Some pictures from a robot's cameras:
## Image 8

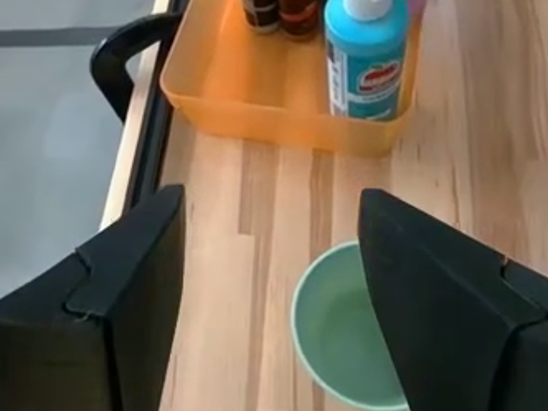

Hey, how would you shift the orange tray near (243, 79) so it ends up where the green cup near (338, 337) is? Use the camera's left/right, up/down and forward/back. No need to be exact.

59mm to the right / 182mm down / 133mm back

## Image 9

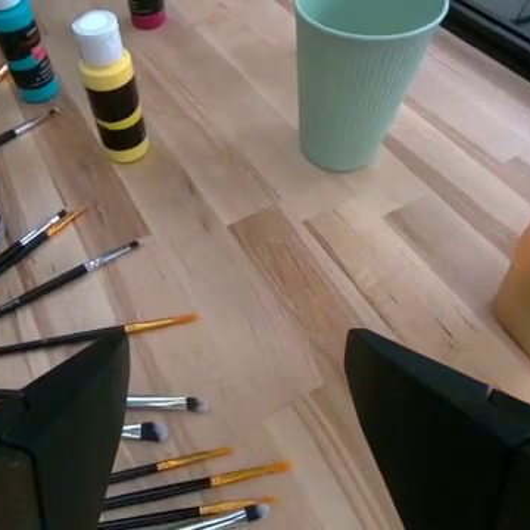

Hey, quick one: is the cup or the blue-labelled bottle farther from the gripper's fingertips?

The blue-labelled bottle

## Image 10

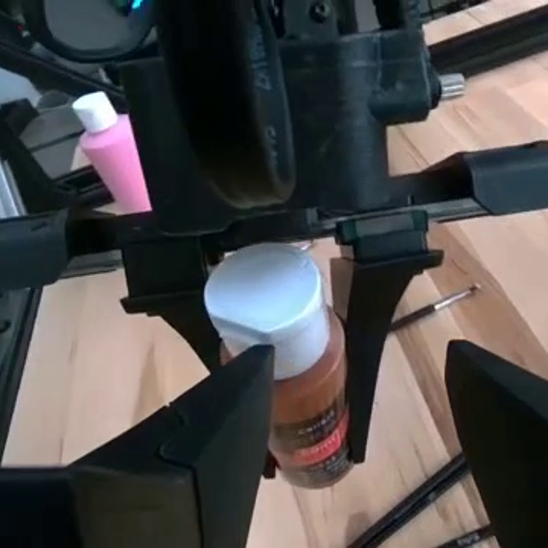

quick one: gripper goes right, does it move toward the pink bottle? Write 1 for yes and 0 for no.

0

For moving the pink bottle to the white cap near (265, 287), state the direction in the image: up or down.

Down

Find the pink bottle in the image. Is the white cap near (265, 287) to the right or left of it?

Right

